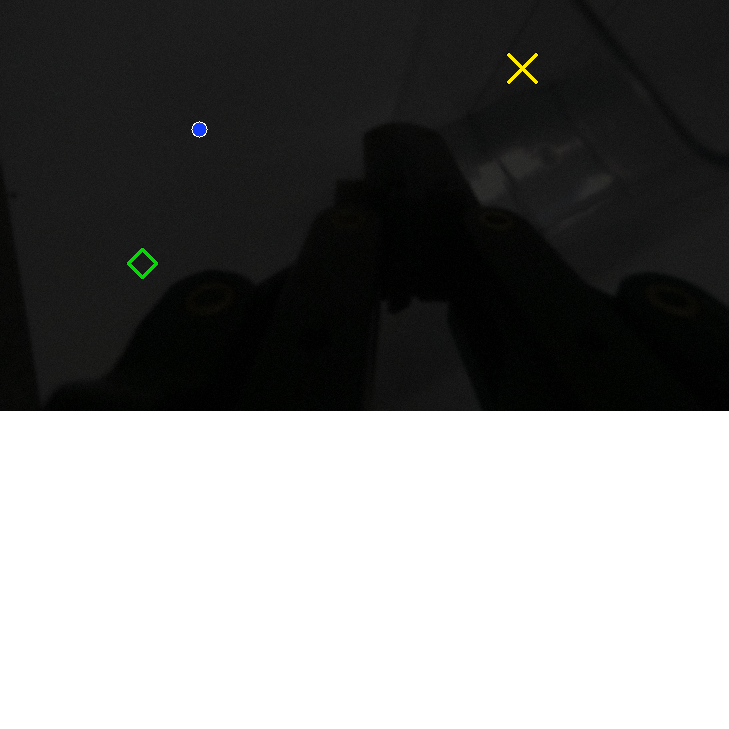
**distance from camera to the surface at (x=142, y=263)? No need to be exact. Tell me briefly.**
Its depth is about 130 millimetres.

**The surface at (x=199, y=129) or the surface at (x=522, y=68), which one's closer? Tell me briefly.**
Closer: the surface at (x=199, y=129)

